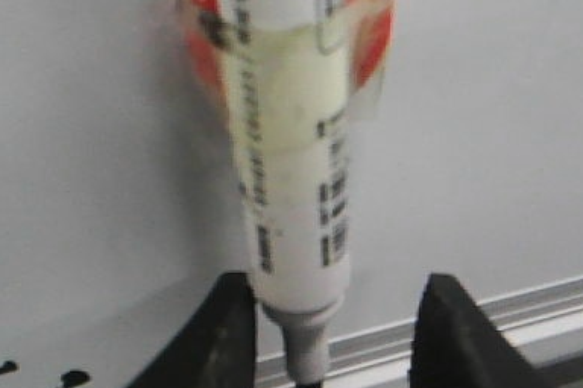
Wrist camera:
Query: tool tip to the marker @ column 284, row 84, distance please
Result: 1.8 inches from the fingertips.
